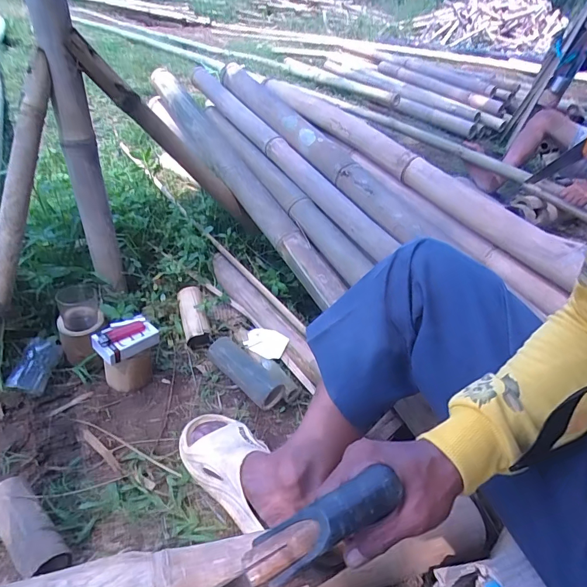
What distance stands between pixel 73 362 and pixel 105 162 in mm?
814

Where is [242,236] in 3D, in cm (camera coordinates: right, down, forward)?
(-13.1, -14.6, 101.4)

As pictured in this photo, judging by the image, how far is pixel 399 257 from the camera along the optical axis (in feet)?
1.71

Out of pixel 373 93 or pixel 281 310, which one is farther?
pixel 373 93

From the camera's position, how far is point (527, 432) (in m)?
0.33

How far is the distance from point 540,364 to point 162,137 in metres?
0.77

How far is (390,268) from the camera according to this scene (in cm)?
52.3

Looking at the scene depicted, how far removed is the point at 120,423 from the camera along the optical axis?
0.70 m

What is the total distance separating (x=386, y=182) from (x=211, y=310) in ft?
1.56

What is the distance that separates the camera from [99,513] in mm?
563

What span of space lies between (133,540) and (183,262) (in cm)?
56.4

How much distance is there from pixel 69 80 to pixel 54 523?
668 mm

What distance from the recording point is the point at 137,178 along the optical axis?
1076mm

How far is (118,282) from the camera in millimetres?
856

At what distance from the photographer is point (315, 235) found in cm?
83.2

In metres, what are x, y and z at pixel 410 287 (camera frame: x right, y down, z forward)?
(0.148, -0.007, 0.501)

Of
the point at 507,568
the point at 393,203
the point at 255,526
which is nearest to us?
the point at 507,568

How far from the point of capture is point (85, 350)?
0.74m

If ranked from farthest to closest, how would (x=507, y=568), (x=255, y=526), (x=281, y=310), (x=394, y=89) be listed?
(x=394, y=89)
(x=281, y=310)
(x=255, y=526)
(x=507, y=568)

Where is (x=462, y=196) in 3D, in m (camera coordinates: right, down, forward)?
(0.312, -0.179, 0.730)

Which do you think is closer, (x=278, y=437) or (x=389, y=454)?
(x=389, y=454)

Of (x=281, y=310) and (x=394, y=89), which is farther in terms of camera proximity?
(x=394, y=89)

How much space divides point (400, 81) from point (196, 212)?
1.59 metres
